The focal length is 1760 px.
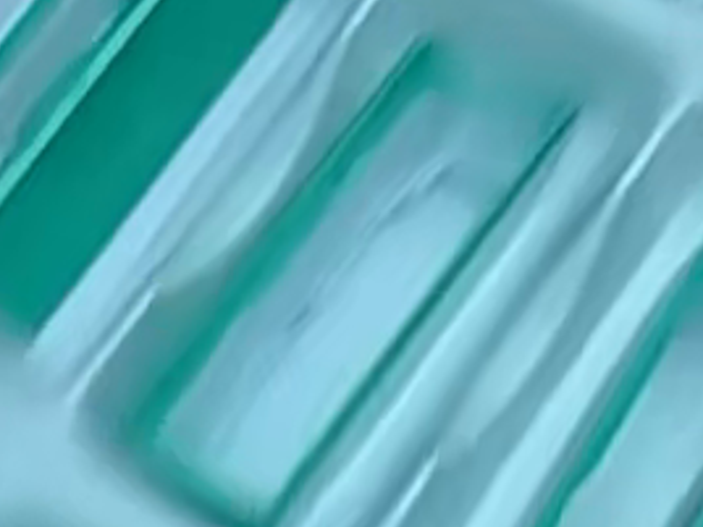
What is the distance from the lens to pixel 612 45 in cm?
27.7

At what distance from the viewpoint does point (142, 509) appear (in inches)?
9.65

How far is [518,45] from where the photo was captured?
277mm

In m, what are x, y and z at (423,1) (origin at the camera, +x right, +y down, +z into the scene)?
(0.011, -0.041, 0.279)

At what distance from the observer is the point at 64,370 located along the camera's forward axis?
26.1cm

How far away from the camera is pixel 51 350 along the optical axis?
26.7cm

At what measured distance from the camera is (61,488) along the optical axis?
0.25m

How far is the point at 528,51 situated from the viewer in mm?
277

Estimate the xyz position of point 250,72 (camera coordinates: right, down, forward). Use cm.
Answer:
(-1.6, -3.1, 28.2)

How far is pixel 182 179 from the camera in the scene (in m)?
0.28

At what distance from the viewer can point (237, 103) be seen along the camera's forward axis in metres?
0.28

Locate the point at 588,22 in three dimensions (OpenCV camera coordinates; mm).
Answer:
(37, -37, 279)
